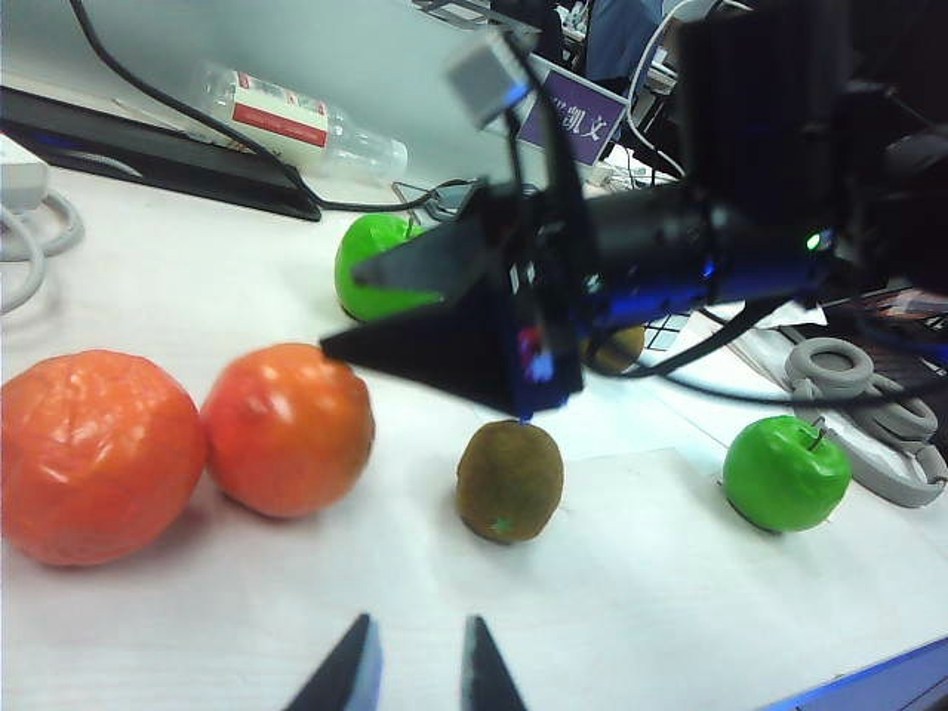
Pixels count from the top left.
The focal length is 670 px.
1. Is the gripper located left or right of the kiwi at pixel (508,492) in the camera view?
left
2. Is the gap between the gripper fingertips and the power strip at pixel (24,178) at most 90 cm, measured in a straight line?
Yep
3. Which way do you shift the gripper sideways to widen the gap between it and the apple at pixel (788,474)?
left
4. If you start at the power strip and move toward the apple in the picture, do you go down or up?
down
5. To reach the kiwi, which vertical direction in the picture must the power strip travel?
down
